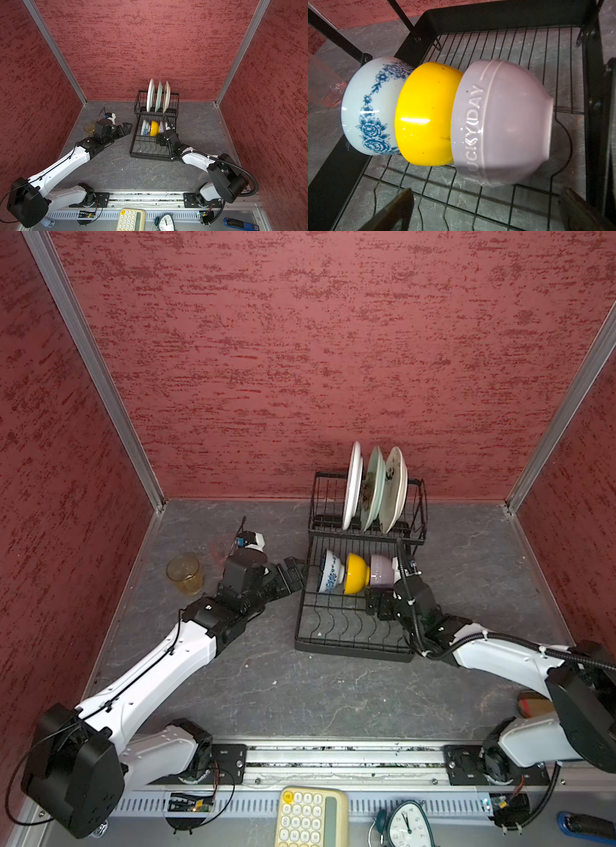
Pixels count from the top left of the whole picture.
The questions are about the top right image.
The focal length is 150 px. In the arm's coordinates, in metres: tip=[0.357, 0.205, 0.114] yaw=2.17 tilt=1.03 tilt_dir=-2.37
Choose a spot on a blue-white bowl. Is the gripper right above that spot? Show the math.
Blue-white bowl: at (372, 111)
Going straight down, the gripper lands at: (506, 203)
Error right in the picture ≈ -0.106 m
Error up in the picture ≈ 0.070 m
Picture right, in the arm's axes = (cos(yaw), sin(yaw)) = (cos(2.17), sin(2.17)) = (-0.564, 0.826)
Picture up, in the arm's axes = (-sin(yaw), cos(yaw)) = (-0.826, -0.564)
Move = error right × picture right + error up × picture up = -0.106 × (-0.564, 0.826) + 0.070 × (-0.826, -0.564) = (0.002, -0.127) m
Target = tip + move = (0.357, 0.205) + (0.002, -0.127) = (0.359, 0.078) m
Distance to move = √(0.002² + (-0.127)²) = 0.127 m
Lined up (within 0.02 m)? 0.127 ≥ 0.02, so no
